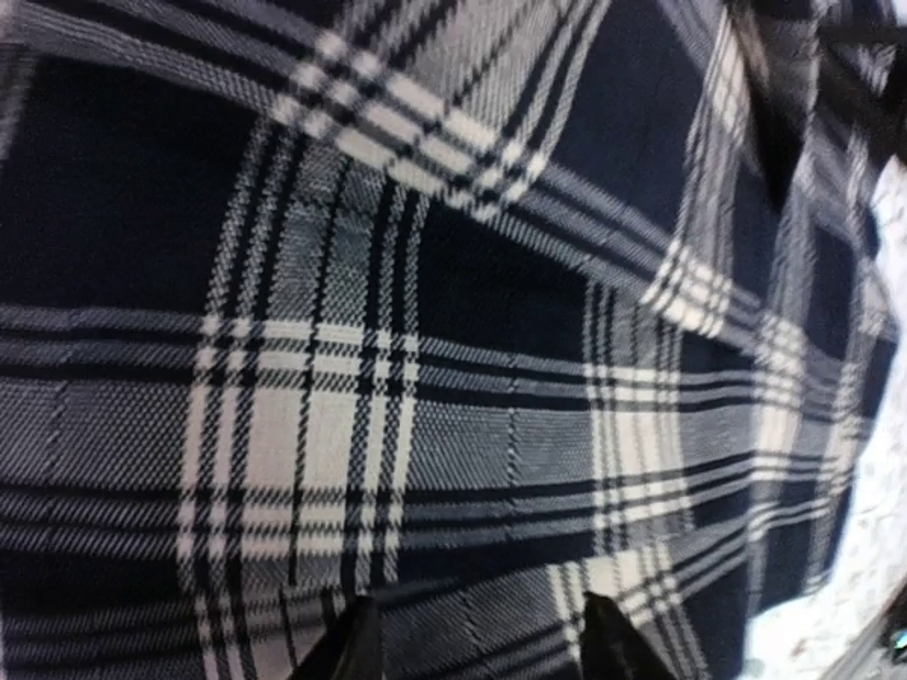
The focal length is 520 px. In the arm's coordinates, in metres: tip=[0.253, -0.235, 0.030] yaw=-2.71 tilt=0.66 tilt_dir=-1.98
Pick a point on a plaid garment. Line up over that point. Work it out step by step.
Plaid garment: pixel (421, 303)
Going straight down, the gripper lands at: (447, 588)
Offset right in the image ≈ -0.006 m
Offset up in the image ≈ 0.062 m
Image right, in the arm's axes = (cos(yaw), sin(yaw)) = (cos(-2.71), sin(-2.71)) = (-0.908, -0.418)
Image up, in the arm's axes = (-sin(yaw), cos(yaw)) = (0.418, -0.908)
Move = offset right · image right + offset up · image up = -0.006 · (-0.908, -0.418) + 0.062 · (0.418, -0.908) = (0.031, -0.054) m
Target = tip + move = (0.253, -0.235) + (0.031, -0.054) = (0.284, -0.289) m
Distance to move = √(0.031² + (-0.054)²) = 0.062 m
Lined up before the move (within 0.02 m)? 0.062 ≥ 0.02, so no
